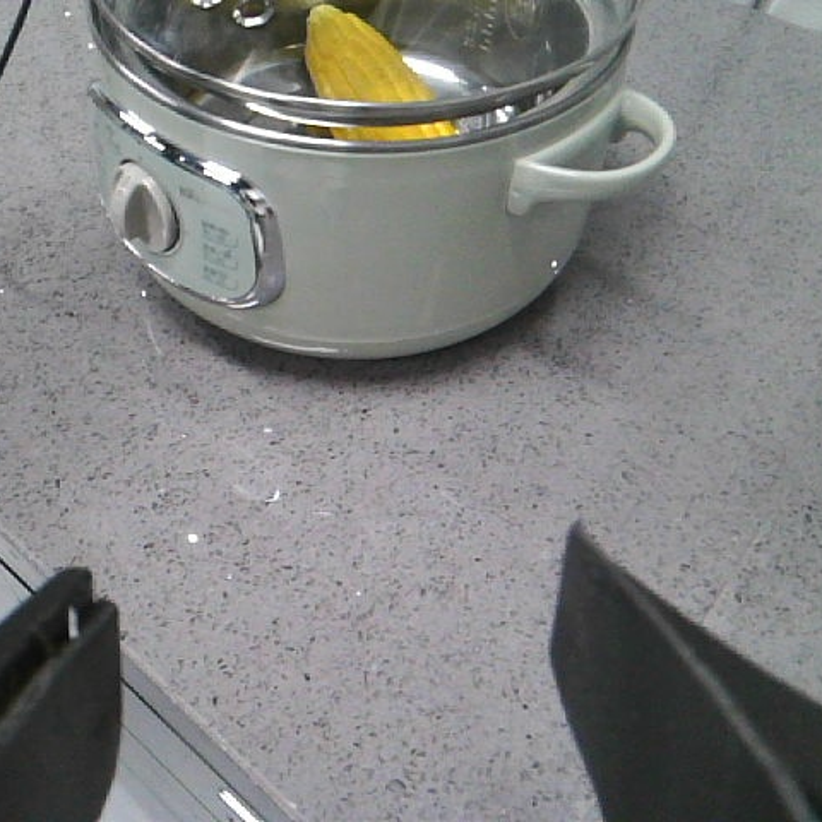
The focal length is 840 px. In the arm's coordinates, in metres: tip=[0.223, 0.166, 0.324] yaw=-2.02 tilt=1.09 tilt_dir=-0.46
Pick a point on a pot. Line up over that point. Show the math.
Pot: pixel (355, 225)
Where the gripper would land: below the image
Gap right in the image ≈ 0.014 m
Gap up in the image ≈ 0.210 m
Image right, in the arm's axes = (cos(yaw), sin(yaw)) = (cos(-2.02), sin(-2.02)) = (-0.434, -0.901)
Image up, in the arm's axes = (-sin(yaw), cos(yaw)) = (0.901, -0.434)
Move = gap right × image right + gap up × image up = 0.014 × (-0.434, -0.901) + 0.210 × (0.901, -0.434) = (0.183, -0.104) m
Target = tip + move = (0.223, 0.166) + (0.183, -0.104) = (0.406, 0.062) m
Distance to move = √(0.183² + (-0.104)²) = 0.210 m
Lined up before moving (within 0.02 m)? 0.210 ≥ 0.02, so no
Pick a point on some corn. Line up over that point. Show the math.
Corn: pixel (363, 77)
Where the gripper would land: below the image
Gap right in the image ≈ 0.024 m
Gap up in the image ≈ 0.327 m
Image right, in the arm's axes = (cos(yaw), sin(yaw)) = (cos(-2.02), sin(-2.02)) = (-0.434, -0.901)
Image up, in the arm's axes = (-sin(yaw), cos(yaw)) = (0.901, -0.434)
Move = gap right × image right + gap up × image up = 0.024 × (-0.434, -0.901) + 0.327 × (0.901, -0.434) = (0.284, -0.164) m
Target = tip + move = (0.223, 0.166) + (0.284, -0.164) = (0.507, 0.002) m
Distance to move = √(0.284² + (-0.164)²) = 0.328 m
Lined up before moving (within 0.02 m)? 0.328 ≥ 0.02, so no
